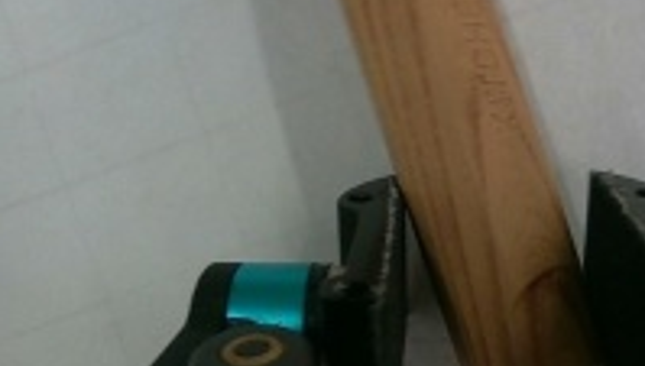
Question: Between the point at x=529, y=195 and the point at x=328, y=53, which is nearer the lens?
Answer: point at x=529, y=195

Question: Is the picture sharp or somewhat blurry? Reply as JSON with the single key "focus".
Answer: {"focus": "somewhat blurry"}

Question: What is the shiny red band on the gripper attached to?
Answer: The shiny band is teal rather than red, and it sits on a black part of the gripper.

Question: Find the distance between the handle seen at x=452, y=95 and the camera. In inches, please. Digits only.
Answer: 3.5

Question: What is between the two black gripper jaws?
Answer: A long piece of wood is between the two jaws.

